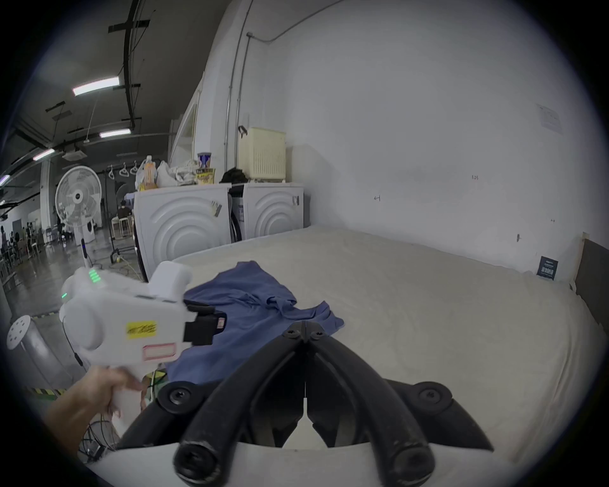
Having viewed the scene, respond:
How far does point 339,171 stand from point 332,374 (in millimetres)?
1448

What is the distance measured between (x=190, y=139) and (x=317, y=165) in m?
3.973

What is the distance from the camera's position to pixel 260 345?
304 mm

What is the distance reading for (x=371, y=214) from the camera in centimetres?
122.0

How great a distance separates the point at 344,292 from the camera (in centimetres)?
48.4

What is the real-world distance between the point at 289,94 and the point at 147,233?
1859mm

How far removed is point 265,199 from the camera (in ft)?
3.934

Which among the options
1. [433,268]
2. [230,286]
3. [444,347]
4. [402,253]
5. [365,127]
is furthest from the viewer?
[365,127]

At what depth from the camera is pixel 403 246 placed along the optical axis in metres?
0.891

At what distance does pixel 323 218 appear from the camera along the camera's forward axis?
5.102ft

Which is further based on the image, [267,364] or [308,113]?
[308,113]

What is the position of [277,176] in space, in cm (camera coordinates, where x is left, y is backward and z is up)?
(23.9, -153.2, 60.5)

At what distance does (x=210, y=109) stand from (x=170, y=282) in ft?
7.386

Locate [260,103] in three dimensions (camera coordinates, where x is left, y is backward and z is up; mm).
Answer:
(557, -1785, 1767)

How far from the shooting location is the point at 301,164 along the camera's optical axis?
63.48 inches

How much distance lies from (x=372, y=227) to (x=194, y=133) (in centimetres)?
271.9

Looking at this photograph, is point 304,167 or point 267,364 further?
point 304,167

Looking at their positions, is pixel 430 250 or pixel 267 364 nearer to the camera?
pixel 267 364

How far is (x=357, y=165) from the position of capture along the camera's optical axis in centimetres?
121.4

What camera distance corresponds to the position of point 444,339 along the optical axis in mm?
273

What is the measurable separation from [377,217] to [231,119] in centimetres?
187.9

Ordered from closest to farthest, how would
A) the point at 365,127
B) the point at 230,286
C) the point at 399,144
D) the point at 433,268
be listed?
the point at 230,286
the point at 433,268
the point at 399,144
the point at 365,127

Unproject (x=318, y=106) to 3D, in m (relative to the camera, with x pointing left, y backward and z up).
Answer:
(-0.127, -1.310, 1.228)
